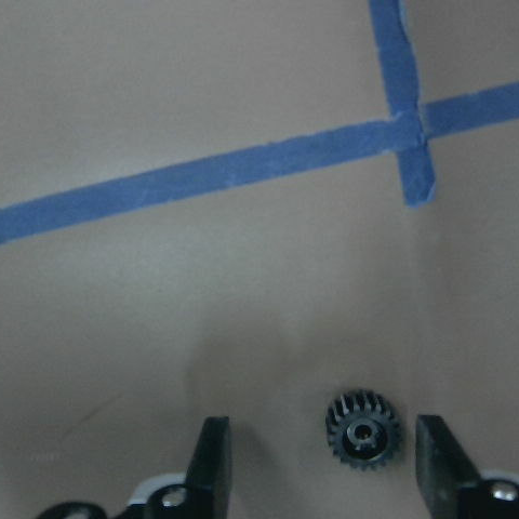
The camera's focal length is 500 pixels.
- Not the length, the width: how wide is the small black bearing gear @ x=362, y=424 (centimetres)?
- 2.3 cm
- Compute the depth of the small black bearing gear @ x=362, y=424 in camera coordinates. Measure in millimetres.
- 152 mm
